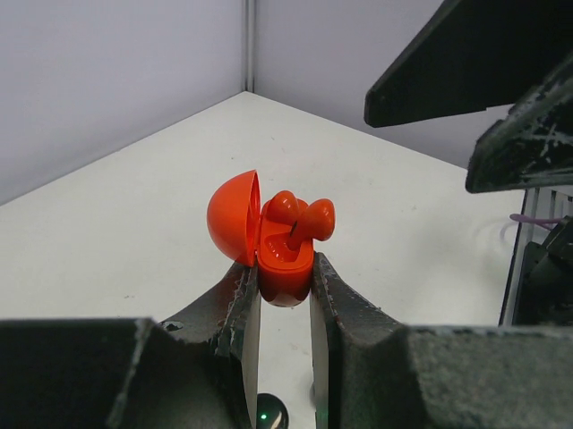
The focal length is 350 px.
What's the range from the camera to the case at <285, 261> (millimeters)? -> 124 mm
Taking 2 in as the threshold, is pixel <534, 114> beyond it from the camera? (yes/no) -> yes
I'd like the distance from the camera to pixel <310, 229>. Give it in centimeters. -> 12.9 cm
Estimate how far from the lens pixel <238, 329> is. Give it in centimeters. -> 7.4 cm
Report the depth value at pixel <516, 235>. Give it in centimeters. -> 58.7 cm
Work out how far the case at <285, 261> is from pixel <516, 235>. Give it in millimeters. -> 603 mm
